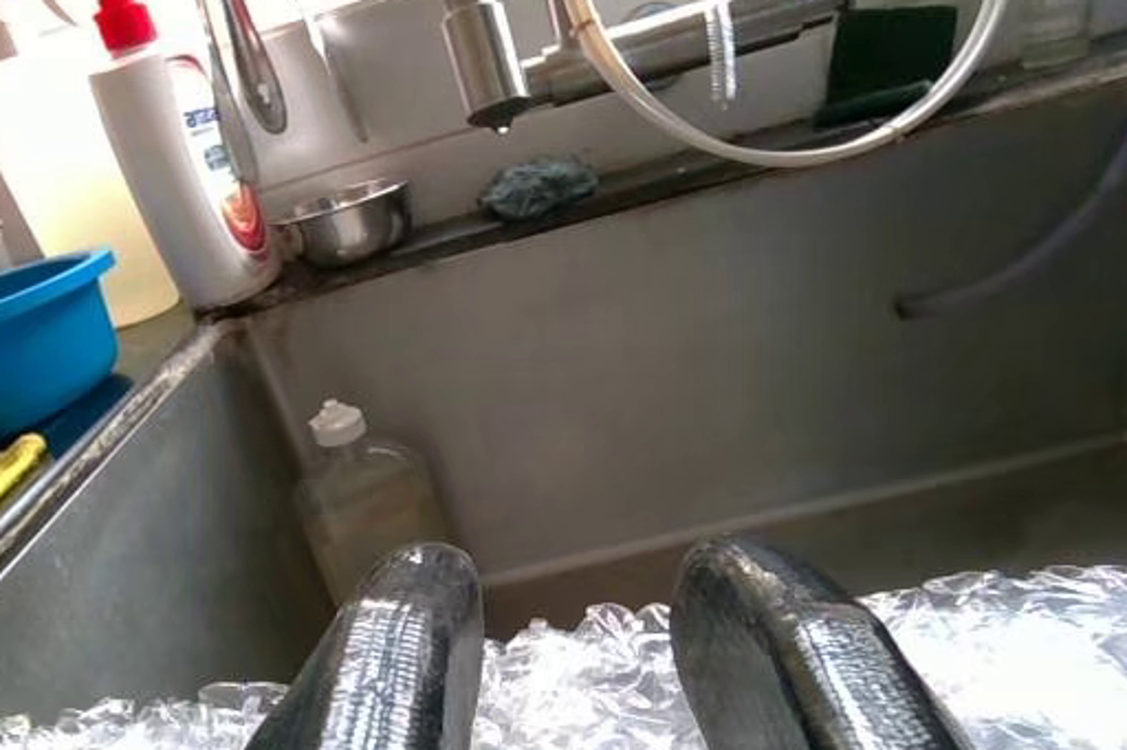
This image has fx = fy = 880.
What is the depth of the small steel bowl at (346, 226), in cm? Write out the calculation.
True span ≈ 6.6 cm
Opposite edges: (299, 243), (407, 205)
Span in pixels = √((407 − 299)² + (243 − 205)²) = 114 px
Depth = focal length × true span / span in pixels = 880 × 6.6 / 114 = 50.9 cm
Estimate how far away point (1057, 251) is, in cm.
50.3
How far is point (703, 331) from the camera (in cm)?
52.3
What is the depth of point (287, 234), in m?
0.523
